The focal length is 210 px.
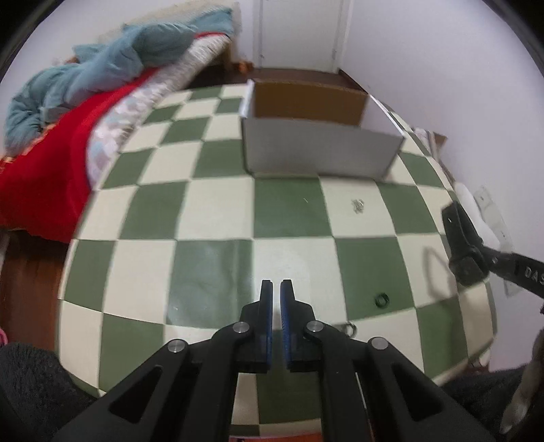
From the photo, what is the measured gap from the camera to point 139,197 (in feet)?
0.697

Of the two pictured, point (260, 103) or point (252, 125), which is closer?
point (252, 125)

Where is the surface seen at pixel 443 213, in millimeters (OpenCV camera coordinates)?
(149, -16, 138)

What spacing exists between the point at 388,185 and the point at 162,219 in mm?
274

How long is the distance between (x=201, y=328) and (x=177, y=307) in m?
0.028

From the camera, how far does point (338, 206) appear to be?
21.6 centimetres

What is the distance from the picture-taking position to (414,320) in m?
0.153

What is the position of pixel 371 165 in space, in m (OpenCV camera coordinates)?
(0.116, -0.079, 0.222)

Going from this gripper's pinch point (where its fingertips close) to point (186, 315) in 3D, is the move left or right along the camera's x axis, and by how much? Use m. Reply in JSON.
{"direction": "left", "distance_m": 0.071}

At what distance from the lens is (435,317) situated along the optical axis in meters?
0.152

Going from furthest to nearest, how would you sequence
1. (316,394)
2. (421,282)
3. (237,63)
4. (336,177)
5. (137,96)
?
(237,63)
(137,96)
(336,177)
(421,282)
(316,394)

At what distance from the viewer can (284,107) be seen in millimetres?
271

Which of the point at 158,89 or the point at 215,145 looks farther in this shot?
the point at 158,89

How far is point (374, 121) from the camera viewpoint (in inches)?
9.67

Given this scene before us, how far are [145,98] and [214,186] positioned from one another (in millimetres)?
428

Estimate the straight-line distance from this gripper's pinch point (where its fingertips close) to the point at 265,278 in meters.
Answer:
0.043

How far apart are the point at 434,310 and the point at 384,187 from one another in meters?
0.161

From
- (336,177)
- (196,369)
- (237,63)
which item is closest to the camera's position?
(196,369)

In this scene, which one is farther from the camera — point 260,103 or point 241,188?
point 260,103

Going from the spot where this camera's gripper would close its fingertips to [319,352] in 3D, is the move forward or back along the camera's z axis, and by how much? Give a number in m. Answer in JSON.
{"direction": "back", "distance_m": 0.069}

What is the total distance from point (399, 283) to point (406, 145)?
0.271 metres

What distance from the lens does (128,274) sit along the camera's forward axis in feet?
0.537

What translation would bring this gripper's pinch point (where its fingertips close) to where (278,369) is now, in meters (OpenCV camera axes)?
(0.004, 0.070, 0.003)

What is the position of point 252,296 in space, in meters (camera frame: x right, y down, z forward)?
(-0.018, 0.053, 0.164)

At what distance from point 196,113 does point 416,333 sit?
448 mm

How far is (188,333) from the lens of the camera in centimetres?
14.4

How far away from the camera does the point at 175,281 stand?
166 millimetres
